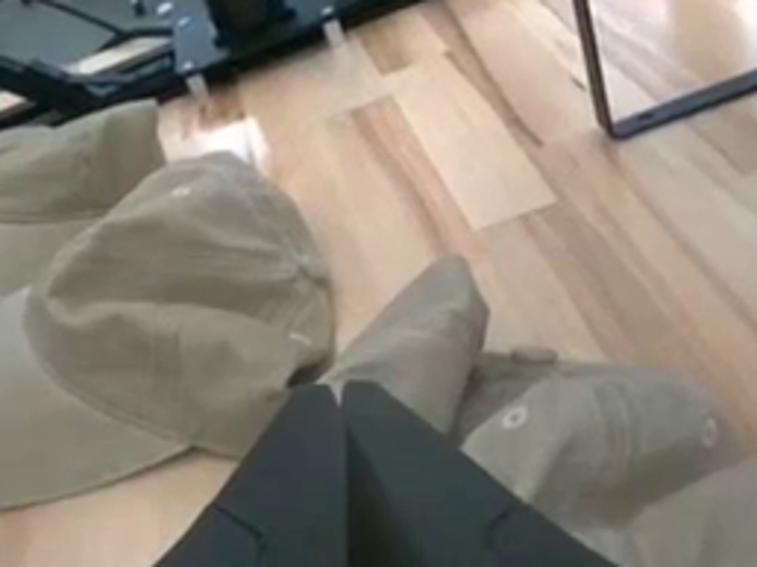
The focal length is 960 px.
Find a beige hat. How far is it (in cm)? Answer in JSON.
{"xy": [127, 362], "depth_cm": 38.1}
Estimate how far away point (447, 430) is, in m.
0.31
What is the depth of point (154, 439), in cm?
38.5
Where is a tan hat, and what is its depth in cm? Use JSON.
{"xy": [415, 348], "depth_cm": 31.9}
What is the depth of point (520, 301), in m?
0.39
